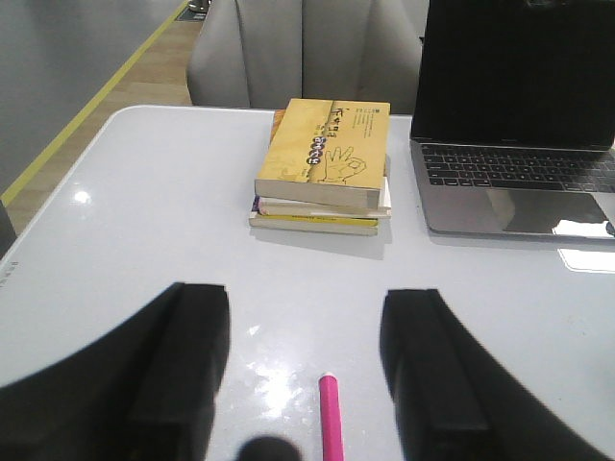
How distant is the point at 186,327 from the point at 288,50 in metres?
0.983

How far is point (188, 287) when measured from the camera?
0.111m

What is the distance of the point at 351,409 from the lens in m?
0.393

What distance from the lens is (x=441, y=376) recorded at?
0.263 ft

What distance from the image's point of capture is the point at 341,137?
602 millimetres

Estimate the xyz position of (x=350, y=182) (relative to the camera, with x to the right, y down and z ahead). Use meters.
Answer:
(0.047, -0.029, 0.525)

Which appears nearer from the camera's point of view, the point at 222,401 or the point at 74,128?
the point at 222,401

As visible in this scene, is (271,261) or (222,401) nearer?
(222,401)

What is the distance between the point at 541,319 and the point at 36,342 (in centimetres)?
48.0

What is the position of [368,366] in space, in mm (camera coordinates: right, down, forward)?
(54, 141, 424)

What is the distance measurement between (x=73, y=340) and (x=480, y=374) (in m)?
0.445

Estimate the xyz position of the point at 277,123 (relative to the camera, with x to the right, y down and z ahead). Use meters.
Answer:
(-0.046, -0.126, 0.694)

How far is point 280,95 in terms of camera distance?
1.049 m

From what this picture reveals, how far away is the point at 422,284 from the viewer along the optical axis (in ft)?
1.641

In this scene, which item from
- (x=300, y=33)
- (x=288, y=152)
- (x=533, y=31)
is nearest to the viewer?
(x=288, y=152)

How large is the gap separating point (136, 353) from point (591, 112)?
76.2cm

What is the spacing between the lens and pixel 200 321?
3.82 inches

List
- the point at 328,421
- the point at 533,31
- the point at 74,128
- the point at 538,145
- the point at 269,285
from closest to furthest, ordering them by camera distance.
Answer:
the point at 328,421
the point at 269,285
the point at 533,31
the point at 538,145
the point at 74,128

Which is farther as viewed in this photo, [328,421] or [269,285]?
[269,285]

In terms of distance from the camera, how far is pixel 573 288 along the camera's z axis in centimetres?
50.0

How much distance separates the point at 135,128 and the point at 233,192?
23.2 centimetres

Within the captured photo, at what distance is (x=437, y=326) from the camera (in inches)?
3.77
